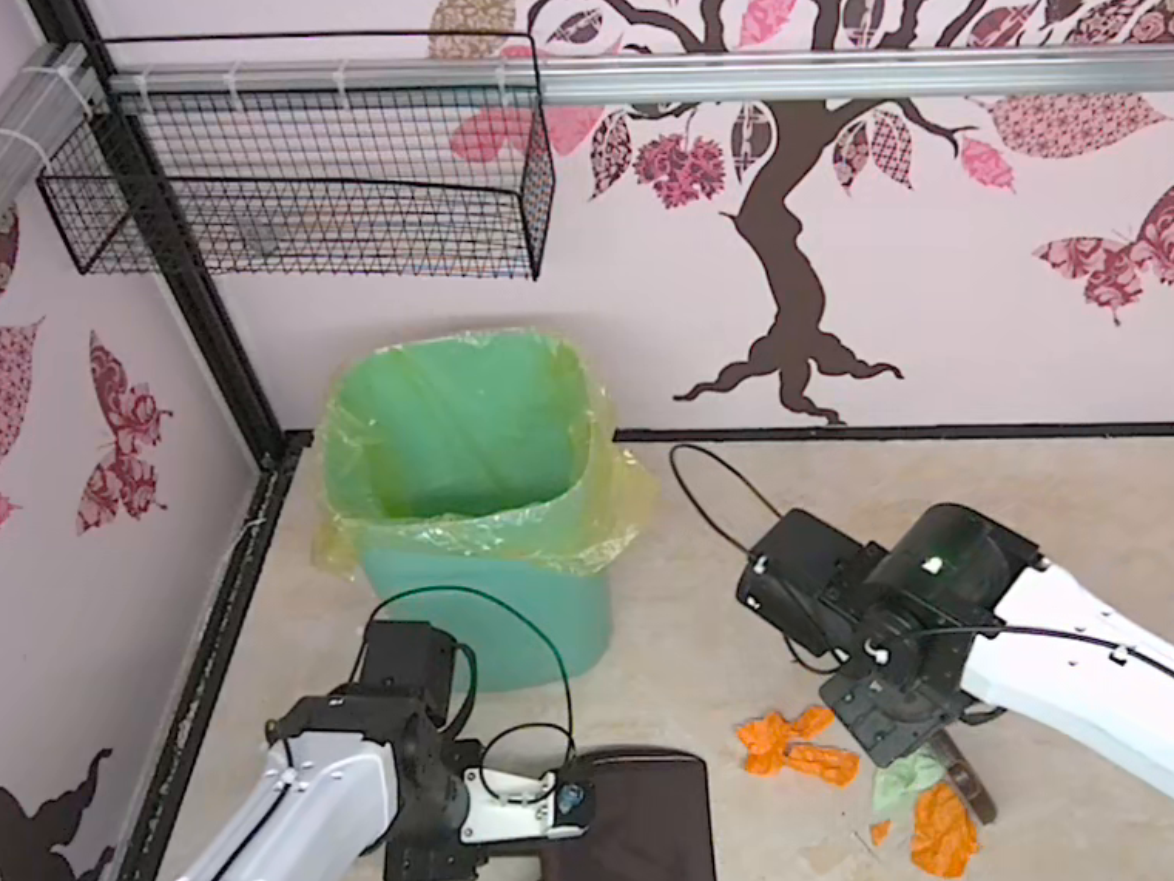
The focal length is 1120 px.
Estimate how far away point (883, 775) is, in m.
0.957
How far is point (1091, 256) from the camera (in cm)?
112.7
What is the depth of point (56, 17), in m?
0.867
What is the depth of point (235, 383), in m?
1.164
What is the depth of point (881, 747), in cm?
69.4
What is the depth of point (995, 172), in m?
1.055
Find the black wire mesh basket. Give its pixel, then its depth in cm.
(306, 158), 96.4 cm
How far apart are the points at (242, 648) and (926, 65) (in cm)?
81.9
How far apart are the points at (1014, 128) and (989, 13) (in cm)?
11.7
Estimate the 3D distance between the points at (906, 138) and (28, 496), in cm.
78.7
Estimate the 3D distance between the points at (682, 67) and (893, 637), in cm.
63.8
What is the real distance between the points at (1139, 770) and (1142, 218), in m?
0.750
